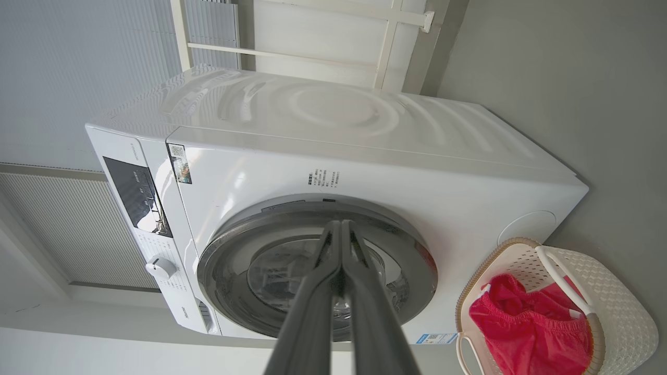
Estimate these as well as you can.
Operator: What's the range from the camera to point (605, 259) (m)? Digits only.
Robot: 0.416
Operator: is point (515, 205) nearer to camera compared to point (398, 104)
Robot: Yes.
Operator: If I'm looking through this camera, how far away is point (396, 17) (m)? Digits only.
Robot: 1.076
